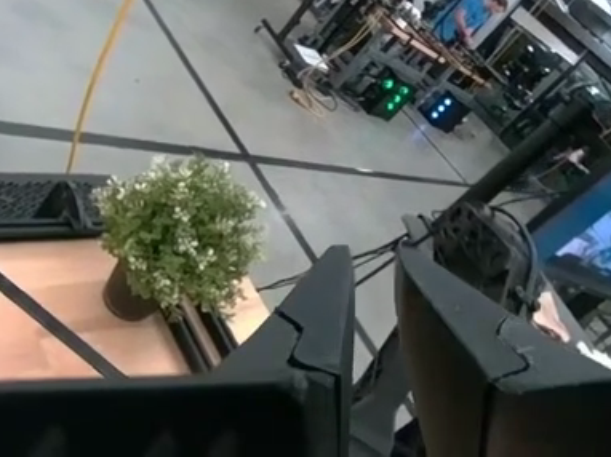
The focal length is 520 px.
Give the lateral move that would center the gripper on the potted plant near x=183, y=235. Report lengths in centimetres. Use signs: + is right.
-15.5

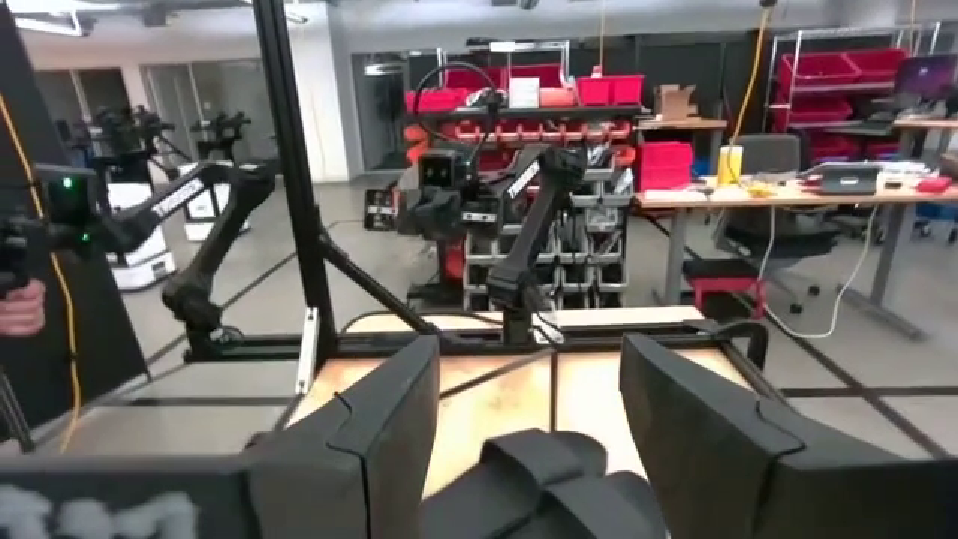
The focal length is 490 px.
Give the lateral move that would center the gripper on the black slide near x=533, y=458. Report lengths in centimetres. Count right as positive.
4.1

